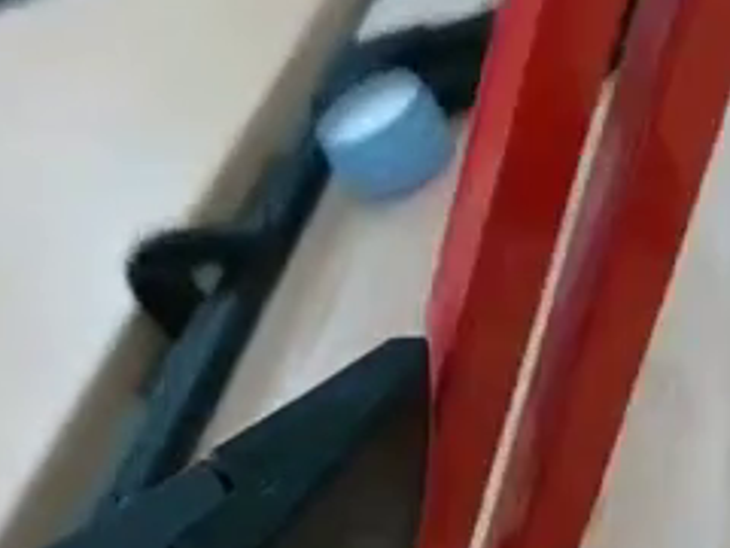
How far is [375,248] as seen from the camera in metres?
0.489

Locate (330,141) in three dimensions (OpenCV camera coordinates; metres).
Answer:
(-0.015, -0.067, 0.510)

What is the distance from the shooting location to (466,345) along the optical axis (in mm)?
109

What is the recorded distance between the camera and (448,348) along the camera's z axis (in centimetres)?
10.9

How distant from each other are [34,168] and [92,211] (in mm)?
135

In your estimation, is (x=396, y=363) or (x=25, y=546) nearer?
(x=396, y=363)

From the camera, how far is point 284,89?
0.681 metres

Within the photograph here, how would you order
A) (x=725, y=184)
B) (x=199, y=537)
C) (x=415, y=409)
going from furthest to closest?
1. (x=725, y=184)
2. (x=415, y=409)
3. (x=199, y=537)

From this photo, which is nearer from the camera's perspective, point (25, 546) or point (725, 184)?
point (725, 184)

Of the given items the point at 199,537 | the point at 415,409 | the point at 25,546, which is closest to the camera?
the point at 199,537

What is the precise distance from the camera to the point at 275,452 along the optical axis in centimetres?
8.2

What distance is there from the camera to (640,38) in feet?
0.335

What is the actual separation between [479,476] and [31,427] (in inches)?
17.09

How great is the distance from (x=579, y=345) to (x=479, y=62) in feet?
1.471

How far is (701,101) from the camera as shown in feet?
0.330

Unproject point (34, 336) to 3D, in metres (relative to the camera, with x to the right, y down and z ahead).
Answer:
(-0.174, 0.033, 0.581)

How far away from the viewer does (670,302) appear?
14.29 inches

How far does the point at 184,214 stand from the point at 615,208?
51.0 centimetres

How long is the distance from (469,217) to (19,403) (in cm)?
47.2

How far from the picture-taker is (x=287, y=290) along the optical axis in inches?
19.72

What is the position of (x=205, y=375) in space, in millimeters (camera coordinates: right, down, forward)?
(-68, 45, 463)
